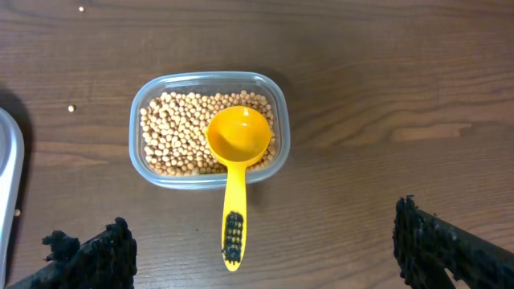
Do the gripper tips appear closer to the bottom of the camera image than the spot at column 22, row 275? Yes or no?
No.

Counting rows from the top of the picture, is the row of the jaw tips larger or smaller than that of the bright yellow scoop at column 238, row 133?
Larger.

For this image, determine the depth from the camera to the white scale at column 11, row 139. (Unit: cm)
29.7cm.

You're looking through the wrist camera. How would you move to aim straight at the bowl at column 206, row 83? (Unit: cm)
Left by 5.4cm, up by 1.2cm.

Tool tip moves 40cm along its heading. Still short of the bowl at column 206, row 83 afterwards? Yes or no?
No.

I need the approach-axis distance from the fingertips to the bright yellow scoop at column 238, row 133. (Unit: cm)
18.4cm.

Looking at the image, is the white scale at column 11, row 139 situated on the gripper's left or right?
Left.

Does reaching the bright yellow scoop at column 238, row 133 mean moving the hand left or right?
Left.

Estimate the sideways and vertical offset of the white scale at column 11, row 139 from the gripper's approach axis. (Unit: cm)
Left by 28.1cm, down by 4.8cm.

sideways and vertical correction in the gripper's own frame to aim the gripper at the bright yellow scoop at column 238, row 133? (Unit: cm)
Left by 1.8cm, down by 3.5cm.

